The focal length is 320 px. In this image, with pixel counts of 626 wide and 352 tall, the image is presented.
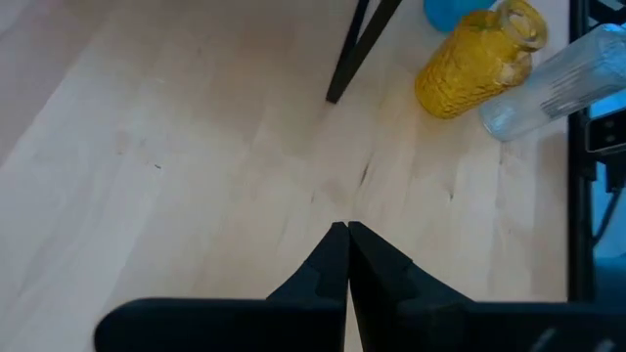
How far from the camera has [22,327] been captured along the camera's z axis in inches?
7.22

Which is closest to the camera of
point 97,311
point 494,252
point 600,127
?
point 97,311

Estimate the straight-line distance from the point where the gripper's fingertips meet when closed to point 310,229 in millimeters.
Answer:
140

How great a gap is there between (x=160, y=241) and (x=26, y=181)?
9.2cm

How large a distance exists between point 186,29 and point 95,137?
0.12 metres

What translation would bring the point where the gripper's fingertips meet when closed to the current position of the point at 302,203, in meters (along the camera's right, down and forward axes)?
(-0.020, 0.000, 0.141)

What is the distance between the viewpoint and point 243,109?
10.17 inches

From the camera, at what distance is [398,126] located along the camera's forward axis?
0.976 feet

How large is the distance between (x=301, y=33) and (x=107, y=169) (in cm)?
20.0

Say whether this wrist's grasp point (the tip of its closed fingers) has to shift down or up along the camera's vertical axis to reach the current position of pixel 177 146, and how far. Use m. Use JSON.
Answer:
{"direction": "up", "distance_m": 0.044}

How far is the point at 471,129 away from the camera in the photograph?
32.4cm

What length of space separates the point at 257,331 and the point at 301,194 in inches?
8.56

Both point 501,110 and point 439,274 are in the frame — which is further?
point 501,110

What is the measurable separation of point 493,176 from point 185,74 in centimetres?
30.0

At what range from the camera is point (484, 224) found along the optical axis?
0.972 ft

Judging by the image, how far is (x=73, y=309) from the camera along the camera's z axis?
192mm

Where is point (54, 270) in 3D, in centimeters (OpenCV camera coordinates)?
(-16.2, 5.6, 19.4)

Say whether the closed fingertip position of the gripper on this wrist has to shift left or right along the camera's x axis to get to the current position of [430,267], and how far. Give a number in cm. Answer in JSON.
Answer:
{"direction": "right", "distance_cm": 8.8}

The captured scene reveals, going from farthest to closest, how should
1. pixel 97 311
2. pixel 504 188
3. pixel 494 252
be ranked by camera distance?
pixel 504 188 > pixel 494 252 > pixel 97 311

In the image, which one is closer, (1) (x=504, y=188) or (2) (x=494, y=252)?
(2) (x=494, y=252)

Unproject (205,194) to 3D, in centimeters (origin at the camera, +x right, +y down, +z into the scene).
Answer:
(-8.1, 1.1, 23.2)

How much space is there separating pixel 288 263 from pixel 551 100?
26.1 centimetres

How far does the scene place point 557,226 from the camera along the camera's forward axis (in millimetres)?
322

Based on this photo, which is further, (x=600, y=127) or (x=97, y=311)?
(x=600, y=127)

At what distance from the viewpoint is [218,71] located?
26.1 cm

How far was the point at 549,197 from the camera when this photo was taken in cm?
33.0

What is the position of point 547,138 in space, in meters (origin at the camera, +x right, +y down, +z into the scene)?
(0.260, -0.047, 0.352)
